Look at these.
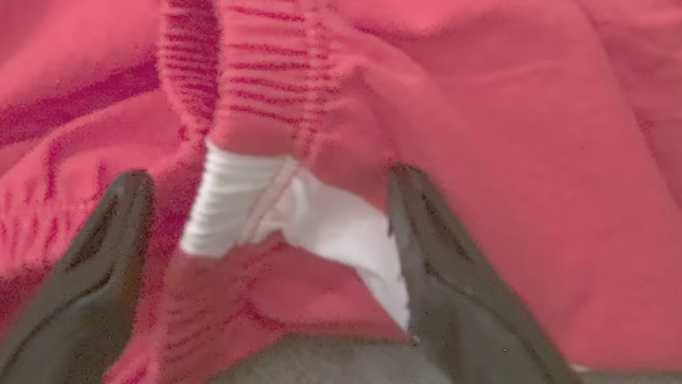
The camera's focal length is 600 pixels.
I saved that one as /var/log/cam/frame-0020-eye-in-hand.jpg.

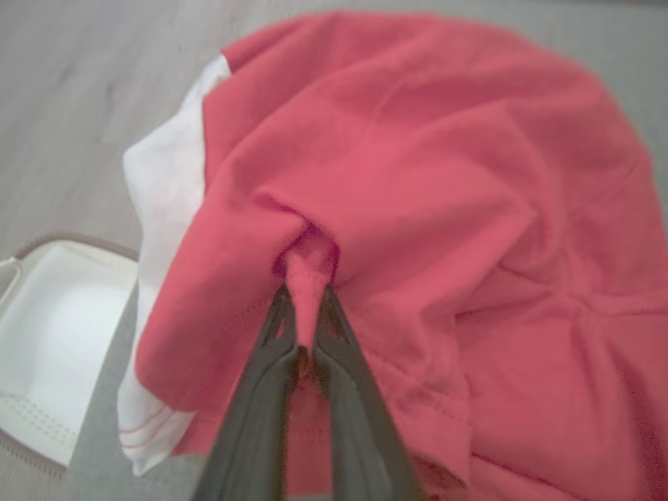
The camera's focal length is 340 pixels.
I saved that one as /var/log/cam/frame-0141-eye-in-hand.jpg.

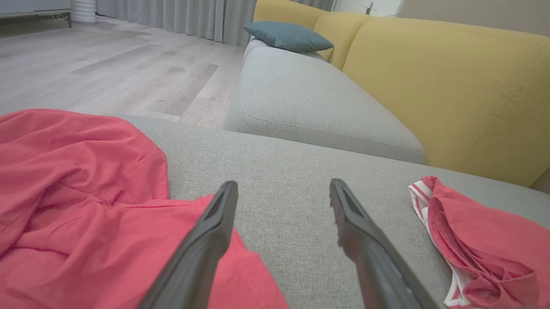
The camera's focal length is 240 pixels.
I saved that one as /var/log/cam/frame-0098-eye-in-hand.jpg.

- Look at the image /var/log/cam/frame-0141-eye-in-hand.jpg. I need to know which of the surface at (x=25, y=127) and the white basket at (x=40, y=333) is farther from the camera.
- the surface at (x=25, y=127)
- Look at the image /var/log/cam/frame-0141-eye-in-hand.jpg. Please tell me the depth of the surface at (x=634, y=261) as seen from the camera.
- 120 millimeters
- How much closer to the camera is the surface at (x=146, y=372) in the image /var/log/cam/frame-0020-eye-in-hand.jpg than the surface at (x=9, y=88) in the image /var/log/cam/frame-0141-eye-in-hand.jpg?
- 665 millimeters
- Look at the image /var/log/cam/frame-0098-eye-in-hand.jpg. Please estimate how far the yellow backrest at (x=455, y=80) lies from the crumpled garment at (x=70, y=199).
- 849 millimeters
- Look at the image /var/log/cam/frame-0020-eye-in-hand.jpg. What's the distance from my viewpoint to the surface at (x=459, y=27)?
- 113 millimeters
